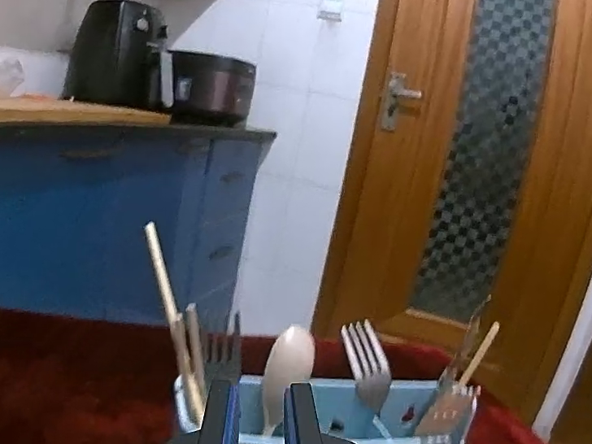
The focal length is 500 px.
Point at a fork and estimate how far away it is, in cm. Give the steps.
Position in the image: (368, 363)
Opposite edges: (356, 323), (380, 409)
Apparent span = sqrt((380 - 356)^2 + (409 - 323)^2) = 89 px
Actual span ≈ 5.8 cm
Depth = focal length * actual span / apparent span = 500 * 5.8 / 89 = 32.6 cm
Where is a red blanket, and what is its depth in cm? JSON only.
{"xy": [39, 415], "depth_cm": 35.9}
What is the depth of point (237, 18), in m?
1.564
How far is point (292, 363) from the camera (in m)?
0.282
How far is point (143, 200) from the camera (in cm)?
105.5
